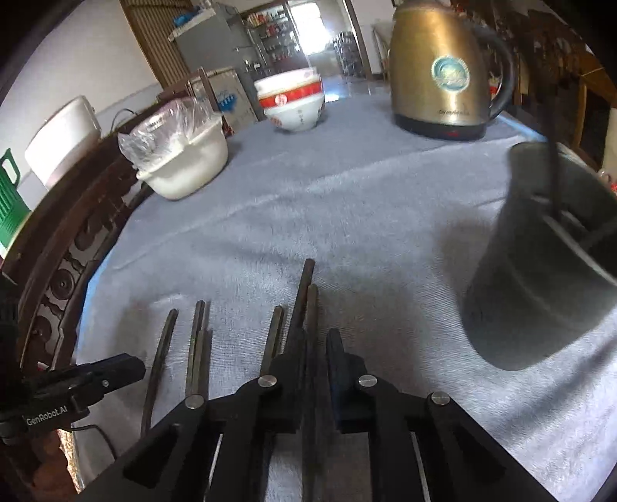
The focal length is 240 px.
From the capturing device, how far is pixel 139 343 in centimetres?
18.9

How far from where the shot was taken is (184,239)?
269 millimetres

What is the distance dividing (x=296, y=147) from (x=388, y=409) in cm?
36.0

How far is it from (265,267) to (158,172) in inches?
10.30

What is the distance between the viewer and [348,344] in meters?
0.140

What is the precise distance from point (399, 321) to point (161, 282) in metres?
0.246

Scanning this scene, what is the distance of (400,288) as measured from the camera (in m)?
0.152

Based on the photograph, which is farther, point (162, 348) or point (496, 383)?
point (162, 348)

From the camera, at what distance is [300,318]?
0.153 meters

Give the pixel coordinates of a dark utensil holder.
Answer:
(540, 278)

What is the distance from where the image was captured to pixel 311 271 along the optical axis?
0.178 m

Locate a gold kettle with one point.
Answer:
(444, 70)

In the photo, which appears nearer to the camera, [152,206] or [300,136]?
[300,136]

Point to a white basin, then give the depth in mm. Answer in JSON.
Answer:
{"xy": [185, 162], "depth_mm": 296}

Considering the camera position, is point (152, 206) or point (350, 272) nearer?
point (350, 272)

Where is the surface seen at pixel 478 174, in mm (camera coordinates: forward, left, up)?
(195, -181, 106)

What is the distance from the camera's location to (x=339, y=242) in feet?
0.623

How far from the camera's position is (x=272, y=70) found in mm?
2567

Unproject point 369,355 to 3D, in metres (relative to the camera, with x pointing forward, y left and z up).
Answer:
(0.132, -0.034, -0.049)

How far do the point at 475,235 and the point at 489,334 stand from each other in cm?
9.7
